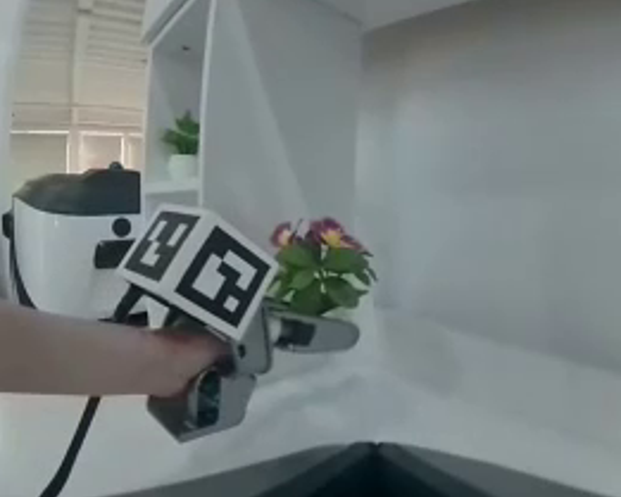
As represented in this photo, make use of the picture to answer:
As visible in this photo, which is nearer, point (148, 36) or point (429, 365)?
point (429, 365)

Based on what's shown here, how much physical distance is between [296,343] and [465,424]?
22.0 cm

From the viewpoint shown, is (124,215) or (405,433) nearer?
(405,433)

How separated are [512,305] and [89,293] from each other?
3.424ft

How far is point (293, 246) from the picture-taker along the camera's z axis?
334mm

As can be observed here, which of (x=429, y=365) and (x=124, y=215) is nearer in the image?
(x=429, y=365)

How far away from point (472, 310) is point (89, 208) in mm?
1004

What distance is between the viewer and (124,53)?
2.899 meters

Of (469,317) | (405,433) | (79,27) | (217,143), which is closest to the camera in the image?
(405,433)

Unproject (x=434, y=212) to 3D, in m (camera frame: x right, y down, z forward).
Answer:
(0.174, -0.052, 0.487)

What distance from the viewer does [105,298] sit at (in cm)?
98.6

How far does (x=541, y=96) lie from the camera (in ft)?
1.164

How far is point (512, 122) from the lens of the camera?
1.268 feet

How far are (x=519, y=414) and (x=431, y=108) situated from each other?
42.9cm

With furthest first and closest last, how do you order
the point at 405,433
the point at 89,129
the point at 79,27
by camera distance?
the point at 89,129
the point at 79,27
the point at 405,433

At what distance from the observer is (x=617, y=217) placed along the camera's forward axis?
0.964 feet

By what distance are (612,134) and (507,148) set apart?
126mm

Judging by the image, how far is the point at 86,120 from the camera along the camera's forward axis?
3626 mm

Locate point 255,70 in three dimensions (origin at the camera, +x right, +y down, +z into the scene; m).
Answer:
(-0.067, -0.206, 0.401)

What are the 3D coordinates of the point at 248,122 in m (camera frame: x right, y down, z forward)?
(-0.072, -0.143, 0.405)

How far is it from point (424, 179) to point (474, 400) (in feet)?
1.027

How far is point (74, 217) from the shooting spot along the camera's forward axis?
3.088 ft

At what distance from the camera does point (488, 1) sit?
1.295 feet
